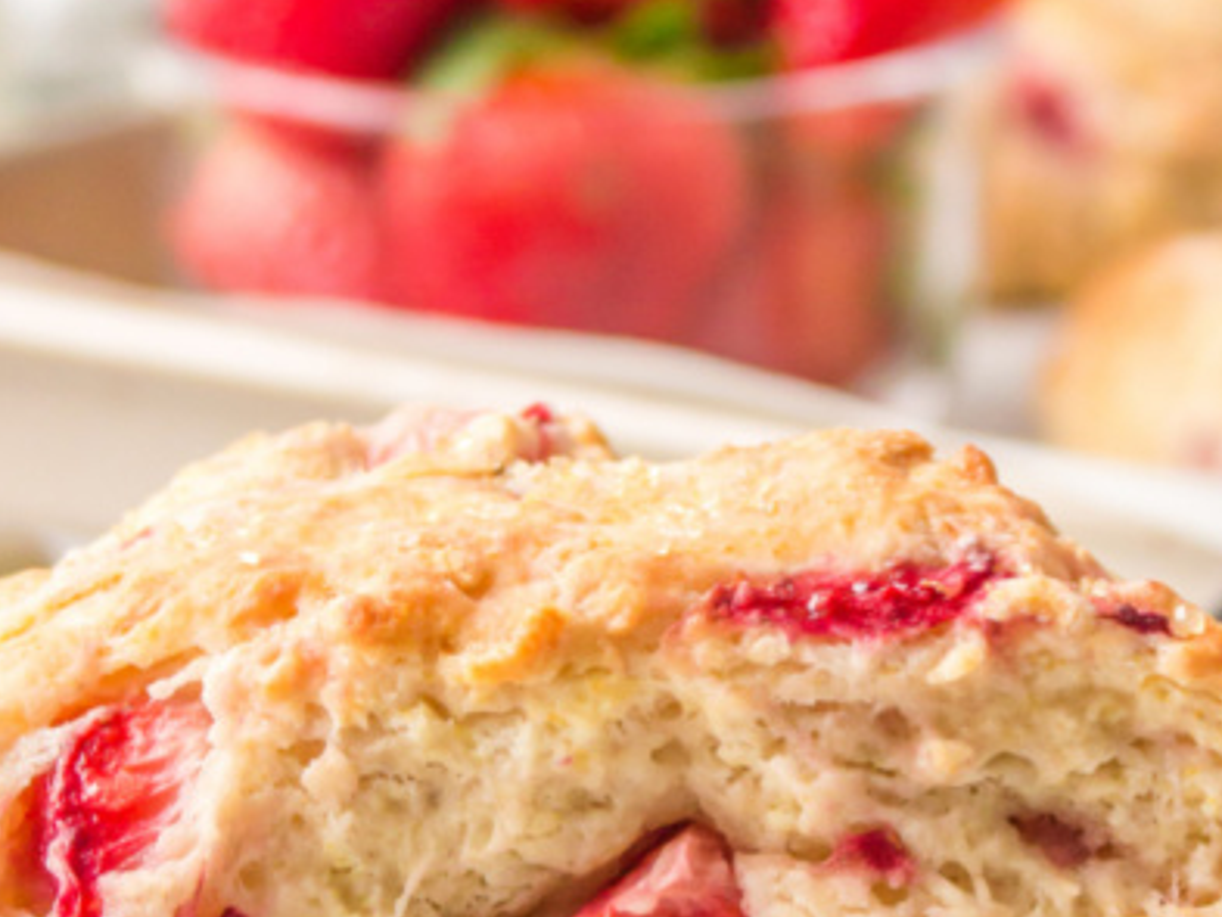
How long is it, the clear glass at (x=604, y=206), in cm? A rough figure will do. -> 9
